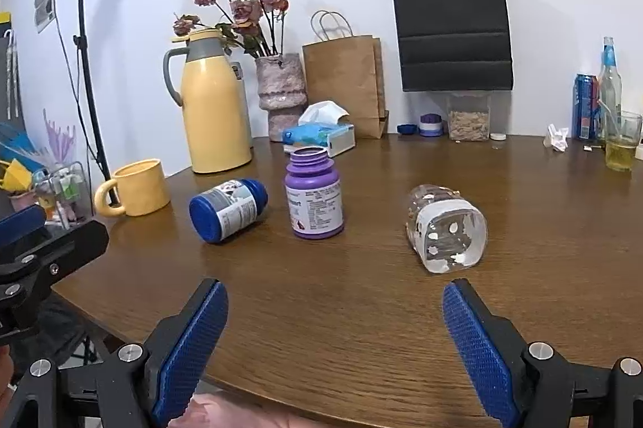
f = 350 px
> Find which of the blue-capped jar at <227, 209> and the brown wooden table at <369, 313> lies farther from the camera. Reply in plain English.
Comparing how far the blue-capped jar at <227, 209> and the brown wooden table at <369, 313> are from the camera, the farther is the blue-capped jar.
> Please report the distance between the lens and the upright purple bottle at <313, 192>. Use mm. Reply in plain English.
From the lens, the upright purple bottle at <313, 192> is about 381 mm away.
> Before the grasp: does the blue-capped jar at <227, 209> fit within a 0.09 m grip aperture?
Yes.
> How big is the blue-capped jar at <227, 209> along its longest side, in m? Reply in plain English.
The object referred to as the blue-capped jar at <227, 209> is roughly 0.107 m long.
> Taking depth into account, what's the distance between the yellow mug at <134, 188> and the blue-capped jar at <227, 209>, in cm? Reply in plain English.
The distance separating the yellow mug at <134, 188> and the blue-capped jar at <227, 209> is roughly 23.7 cm.
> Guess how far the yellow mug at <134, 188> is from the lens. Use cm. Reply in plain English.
The depth of the yellow mug at <134, 188> is 51.4 cm.
